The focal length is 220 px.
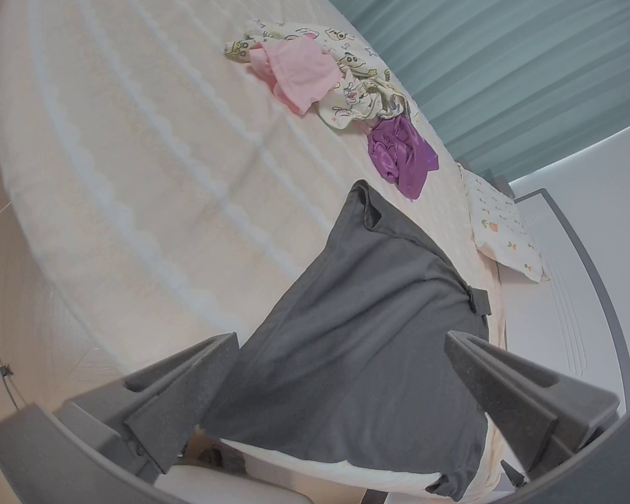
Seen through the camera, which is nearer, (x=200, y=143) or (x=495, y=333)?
(x=200, y=143)

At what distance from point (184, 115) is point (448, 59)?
162.4 cm

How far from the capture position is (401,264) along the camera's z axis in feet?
1.060

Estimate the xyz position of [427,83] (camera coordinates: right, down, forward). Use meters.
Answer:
(0.731, -1.117, 1.095)

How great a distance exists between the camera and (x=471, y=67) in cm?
87.8

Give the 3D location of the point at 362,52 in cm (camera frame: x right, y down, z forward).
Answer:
(8.1, -37.8, 31.4)

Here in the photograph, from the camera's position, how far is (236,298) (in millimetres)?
172

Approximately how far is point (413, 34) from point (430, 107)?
521 millimetres

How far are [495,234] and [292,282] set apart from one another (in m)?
0.877

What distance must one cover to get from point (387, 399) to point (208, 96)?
40.4 cm

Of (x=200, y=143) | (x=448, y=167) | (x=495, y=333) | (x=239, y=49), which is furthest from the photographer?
(x=448, y=167)

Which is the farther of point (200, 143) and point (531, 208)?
point (531, 208)

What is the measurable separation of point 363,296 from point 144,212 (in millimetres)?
226

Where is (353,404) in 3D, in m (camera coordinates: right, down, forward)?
(0.035, 0.156, 0.200)

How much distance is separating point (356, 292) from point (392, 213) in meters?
0.171

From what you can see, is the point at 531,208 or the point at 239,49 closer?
the point at 239,49

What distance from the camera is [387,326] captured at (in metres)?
0.264

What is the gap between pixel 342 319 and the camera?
21.8 centimetres

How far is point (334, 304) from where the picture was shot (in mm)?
221

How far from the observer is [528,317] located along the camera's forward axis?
1.983 ft

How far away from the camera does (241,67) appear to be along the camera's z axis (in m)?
0.241

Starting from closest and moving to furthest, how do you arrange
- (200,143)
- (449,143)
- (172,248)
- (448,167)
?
(172,248) < (200,143) < (448,167) < (449,143)

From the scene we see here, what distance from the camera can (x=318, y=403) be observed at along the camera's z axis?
0.178m
